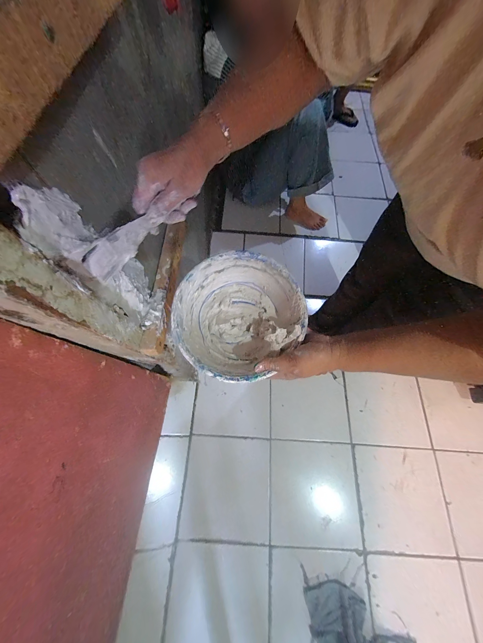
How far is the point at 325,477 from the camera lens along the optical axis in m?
0.754

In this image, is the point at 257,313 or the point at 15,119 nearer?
the point at 15,119

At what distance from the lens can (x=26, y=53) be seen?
0.133 m

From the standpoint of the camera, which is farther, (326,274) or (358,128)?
(358,128)

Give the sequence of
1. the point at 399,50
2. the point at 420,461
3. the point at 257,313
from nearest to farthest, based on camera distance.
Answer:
the point at 399,50 → the point at 257,313 → the point at 420,461

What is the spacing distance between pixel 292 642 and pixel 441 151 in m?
1.177

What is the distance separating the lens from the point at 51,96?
0.150m

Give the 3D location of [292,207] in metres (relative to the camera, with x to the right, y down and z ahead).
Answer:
(0.256, -0.571, 1.046)

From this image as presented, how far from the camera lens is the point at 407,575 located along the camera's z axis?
0.647 m

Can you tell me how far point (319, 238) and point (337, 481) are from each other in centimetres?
105.4

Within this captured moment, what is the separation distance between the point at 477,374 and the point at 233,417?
73.3cm

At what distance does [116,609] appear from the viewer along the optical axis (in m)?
0.562

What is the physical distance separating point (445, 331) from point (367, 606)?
906 mm

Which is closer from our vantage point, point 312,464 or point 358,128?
point 312,464

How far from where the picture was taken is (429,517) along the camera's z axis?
2.399ft

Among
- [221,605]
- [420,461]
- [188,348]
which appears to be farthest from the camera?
[420,461]

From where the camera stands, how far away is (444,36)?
0.142m

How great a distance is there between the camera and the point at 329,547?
687 mm

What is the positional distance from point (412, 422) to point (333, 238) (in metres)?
0.881

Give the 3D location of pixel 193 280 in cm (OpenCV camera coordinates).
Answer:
(-7.6, -6.5, 33.3)

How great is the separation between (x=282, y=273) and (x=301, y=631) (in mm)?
1064

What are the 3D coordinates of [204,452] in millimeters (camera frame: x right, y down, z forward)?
(-140, 497, 796)

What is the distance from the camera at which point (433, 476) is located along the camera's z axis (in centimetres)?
76.8
